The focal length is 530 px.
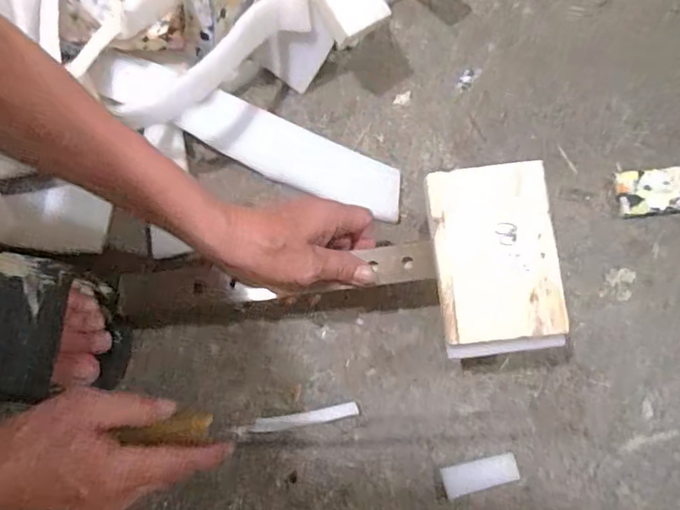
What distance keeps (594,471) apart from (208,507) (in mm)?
328

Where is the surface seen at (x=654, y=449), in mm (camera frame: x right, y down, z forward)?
(269, 167, 450)

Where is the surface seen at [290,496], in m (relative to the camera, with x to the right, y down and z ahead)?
(-0.042, 0.204, 0.446)

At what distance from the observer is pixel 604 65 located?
54.9 cm

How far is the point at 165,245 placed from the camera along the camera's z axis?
1.560 feet

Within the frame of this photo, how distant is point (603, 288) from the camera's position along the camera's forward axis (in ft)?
1.596

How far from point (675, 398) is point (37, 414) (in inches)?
19.68

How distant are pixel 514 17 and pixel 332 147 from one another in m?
0.252

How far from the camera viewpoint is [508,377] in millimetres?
464

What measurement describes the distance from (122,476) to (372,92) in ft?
1.348

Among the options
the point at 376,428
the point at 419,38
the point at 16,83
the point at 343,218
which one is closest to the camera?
the point at 16,83

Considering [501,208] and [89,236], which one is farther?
[89,236]

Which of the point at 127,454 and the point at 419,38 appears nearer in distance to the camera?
the point at 127,454

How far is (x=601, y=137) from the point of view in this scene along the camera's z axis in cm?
52.7

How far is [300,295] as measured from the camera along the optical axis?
1.406 feet

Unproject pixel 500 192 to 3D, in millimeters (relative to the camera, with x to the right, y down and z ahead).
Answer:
(125, -48, 410)

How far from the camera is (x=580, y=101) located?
534 millimetres

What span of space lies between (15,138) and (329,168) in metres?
0.269

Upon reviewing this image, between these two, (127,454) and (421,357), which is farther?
(421,357)

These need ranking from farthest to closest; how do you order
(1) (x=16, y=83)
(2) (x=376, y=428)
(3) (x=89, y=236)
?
(3) (x=89, y=236)
(2) (x=376, y=428)
(1) (x=16, y=83)

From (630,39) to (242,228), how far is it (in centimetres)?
47.3

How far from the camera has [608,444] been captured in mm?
452

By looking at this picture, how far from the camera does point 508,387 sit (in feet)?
1.518
